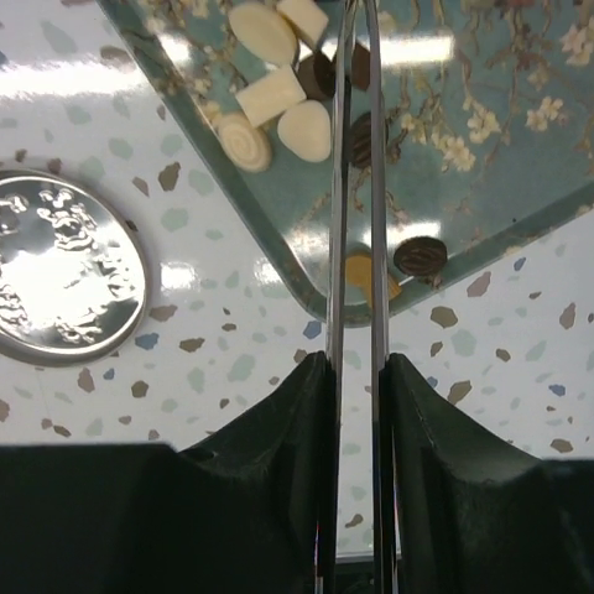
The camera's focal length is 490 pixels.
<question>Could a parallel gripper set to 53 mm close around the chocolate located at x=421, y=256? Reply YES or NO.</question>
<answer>YES.</answer>
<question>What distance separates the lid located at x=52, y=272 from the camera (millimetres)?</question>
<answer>Close to 330 mm.</answer>
